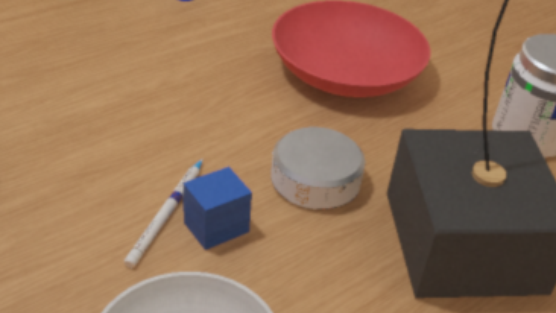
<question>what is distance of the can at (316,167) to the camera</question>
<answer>Around 653 millimeters</answer>
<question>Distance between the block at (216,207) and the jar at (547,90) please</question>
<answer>Around 340 millimeters</answer>
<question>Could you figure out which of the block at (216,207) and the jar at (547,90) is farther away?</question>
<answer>The jar</answer>
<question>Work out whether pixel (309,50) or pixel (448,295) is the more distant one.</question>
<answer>Pixel (309,50)</answer>
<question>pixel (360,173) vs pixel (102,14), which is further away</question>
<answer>Pixel (102,14)</answer>
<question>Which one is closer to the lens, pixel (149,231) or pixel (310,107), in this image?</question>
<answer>Pixel (149,231)</answer>
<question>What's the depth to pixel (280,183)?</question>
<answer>Around 661 millimeters</answer>
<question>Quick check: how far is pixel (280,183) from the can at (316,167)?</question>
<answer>Around 36 millimeters</answer>
